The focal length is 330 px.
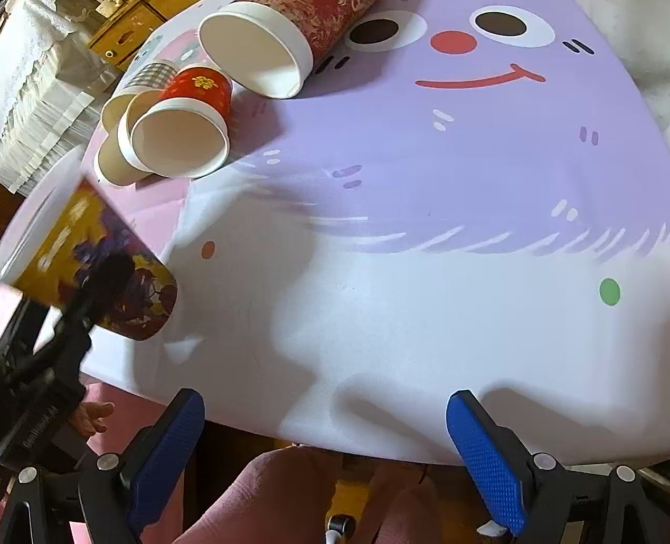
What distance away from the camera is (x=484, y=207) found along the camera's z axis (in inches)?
5.96

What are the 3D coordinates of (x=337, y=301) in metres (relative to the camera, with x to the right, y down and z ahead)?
(0.001, 0.015, 0.165)

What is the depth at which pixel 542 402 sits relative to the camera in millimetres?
115

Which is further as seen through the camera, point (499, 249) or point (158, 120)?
point (158, 120)

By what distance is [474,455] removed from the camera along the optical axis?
83 mm

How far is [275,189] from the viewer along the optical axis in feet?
0.67

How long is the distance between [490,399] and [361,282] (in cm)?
8.5

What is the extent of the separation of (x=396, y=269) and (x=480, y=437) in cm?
9.3

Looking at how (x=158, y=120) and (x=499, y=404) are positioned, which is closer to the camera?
(x=499, y=404)

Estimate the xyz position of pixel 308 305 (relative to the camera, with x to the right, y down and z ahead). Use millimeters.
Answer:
(-14, 18, 170)

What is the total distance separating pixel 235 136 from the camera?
238 mm

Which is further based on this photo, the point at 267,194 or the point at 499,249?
the point at 267,194

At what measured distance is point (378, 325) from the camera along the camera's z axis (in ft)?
0.50

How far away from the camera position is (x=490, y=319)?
0.444 feet

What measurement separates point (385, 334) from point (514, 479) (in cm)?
9.7

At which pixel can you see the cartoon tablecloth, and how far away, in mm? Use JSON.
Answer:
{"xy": [417, 263], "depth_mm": 155}

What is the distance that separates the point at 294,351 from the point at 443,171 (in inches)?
5.01

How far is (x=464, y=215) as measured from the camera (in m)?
0.15
